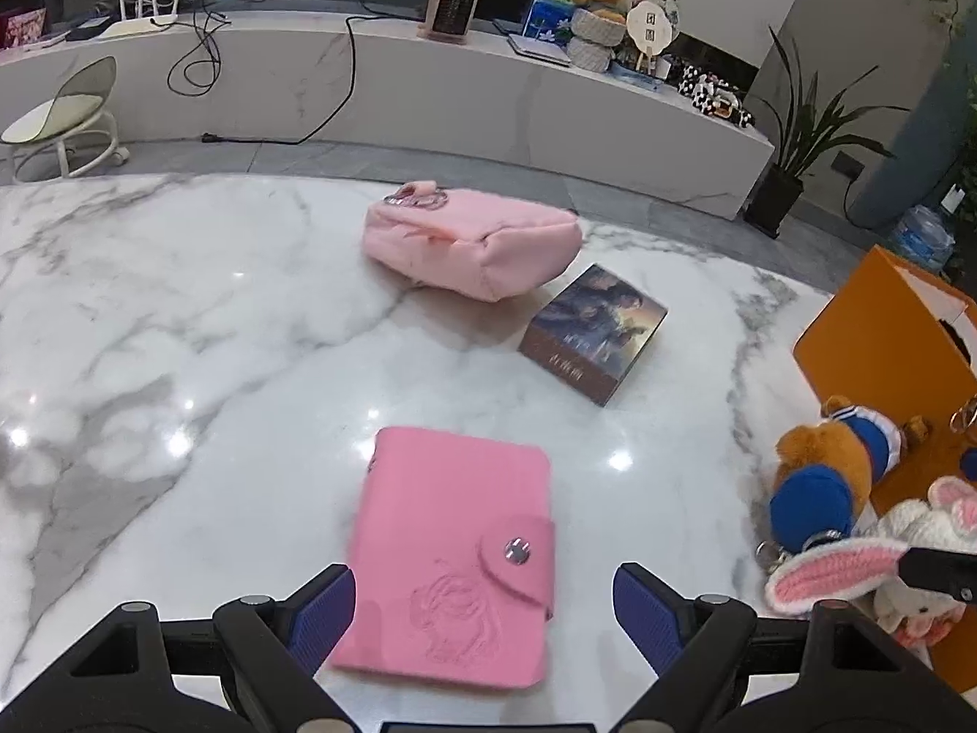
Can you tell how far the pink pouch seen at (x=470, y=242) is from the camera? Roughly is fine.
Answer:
Around 24 centimetres.
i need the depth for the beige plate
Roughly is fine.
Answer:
The camera can't see the beige plate from here.
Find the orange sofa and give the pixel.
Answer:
No orange sofa in view, so I can't say.
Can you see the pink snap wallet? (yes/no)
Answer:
Yes.
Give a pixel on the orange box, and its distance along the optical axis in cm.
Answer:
(x=924, y=366), 27 centimetres
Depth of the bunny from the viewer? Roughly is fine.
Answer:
Around 20 centimetres.
